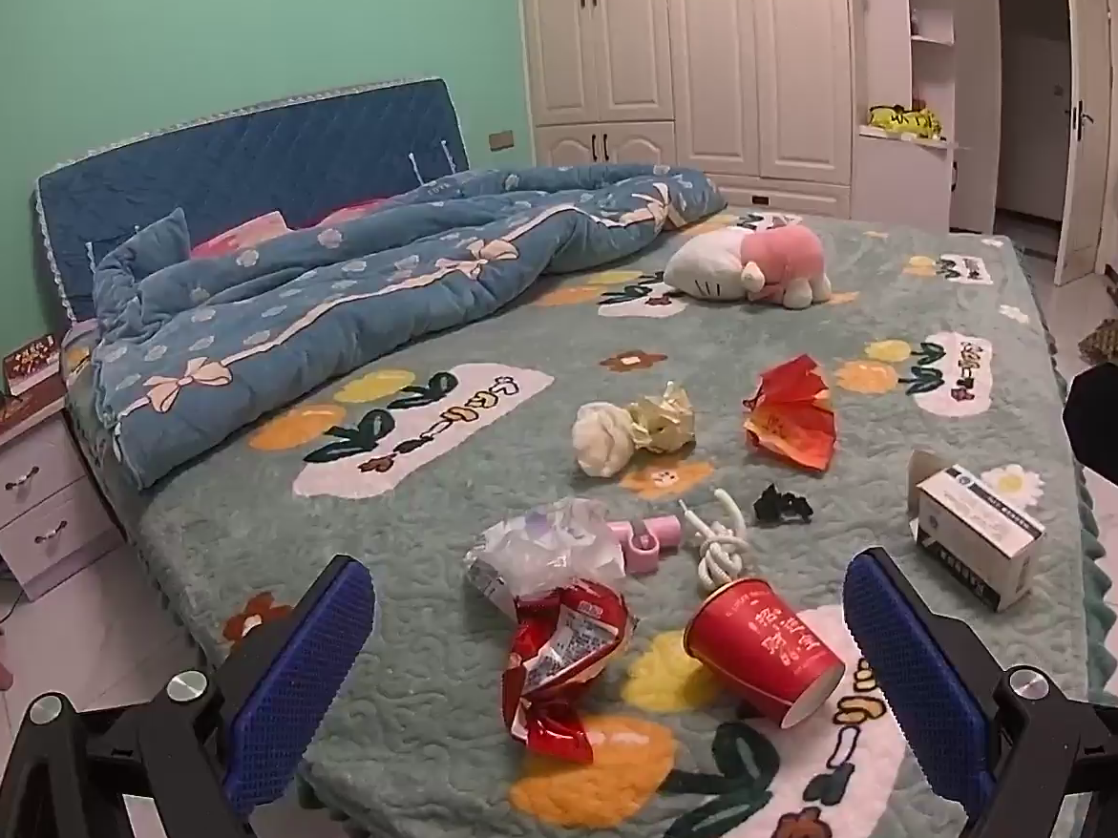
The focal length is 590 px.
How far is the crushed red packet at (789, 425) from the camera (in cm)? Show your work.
Real size ~ 9.2 cm
Edge pixels: (788, 362), (791, 461)
Size in pixels = sqrt((791 - 788)**2 + (461 - 362)**2) = 99 px
Depth = focal length * real size / size in pixels = 590 * 9.2 / 99 = 54.8 cm
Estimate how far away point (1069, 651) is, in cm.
27.3
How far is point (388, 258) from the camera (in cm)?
109.4
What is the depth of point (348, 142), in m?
1.887
